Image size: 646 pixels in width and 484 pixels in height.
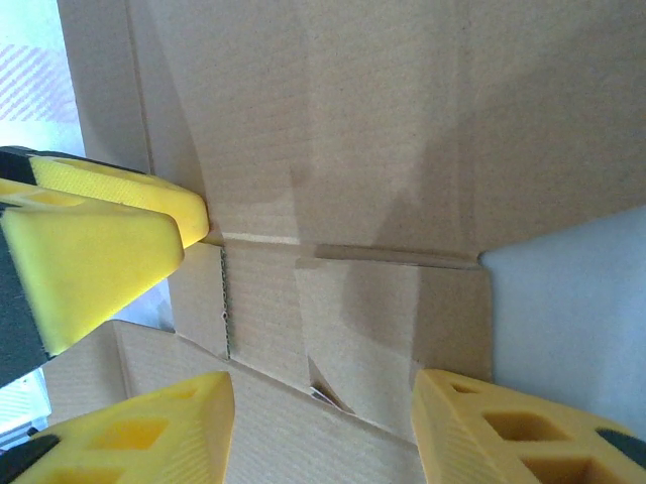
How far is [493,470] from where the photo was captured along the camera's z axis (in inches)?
2.16

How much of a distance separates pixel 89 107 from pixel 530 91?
0.22m

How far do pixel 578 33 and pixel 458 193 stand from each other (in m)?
0.03

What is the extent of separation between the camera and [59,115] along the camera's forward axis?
0.24 meters

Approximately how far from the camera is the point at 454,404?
0.07 metres

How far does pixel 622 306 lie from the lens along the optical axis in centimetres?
6.5

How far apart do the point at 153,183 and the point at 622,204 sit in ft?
0.46

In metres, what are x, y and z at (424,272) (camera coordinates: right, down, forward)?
(0.024, 0.007, 0.090)

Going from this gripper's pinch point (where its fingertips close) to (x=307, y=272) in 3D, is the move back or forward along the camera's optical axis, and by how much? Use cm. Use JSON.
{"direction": "forward", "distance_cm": 2.4}

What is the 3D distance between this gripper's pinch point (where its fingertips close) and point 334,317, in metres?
0.03

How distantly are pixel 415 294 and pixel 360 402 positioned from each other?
4.0cm

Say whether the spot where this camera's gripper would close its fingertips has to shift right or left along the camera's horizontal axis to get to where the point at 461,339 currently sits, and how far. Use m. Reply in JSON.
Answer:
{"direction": "right", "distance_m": 0.030}

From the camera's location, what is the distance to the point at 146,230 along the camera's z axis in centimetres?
10.2

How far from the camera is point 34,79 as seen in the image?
0.845 ft

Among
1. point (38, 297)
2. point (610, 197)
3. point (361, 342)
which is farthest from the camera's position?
point (361, 342)

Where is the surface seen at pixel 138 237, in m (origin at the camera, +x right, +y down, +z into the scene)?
(-0.046, -0.002, 0.101)

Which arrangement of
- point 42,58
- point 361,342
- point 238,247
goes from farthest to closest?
point 42,58 → point 238,247 → point 361,342

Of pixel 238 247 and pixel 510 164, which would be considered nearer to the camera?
pixel 510 164

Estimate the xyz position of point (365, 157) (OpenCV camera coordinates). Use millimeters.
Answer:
(11, -20, 95)

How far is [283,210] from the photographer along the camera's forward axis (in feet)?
0.39

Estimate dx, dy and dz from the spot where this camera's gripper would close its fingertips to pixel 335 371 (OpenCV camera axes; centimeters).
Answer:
(0.4, 0.3, 2.4)

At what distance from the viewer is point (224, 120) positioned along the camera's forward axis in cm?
13.1

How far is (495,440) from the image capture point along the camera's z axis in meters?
0.06

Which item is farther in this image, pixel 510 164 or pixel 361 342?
pixel 361 342

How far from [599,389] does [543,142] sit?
45 mm

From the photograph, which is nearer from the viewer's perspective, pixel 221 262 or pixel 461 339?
pixel 461 339

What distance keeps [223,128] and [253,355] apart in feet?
0.27
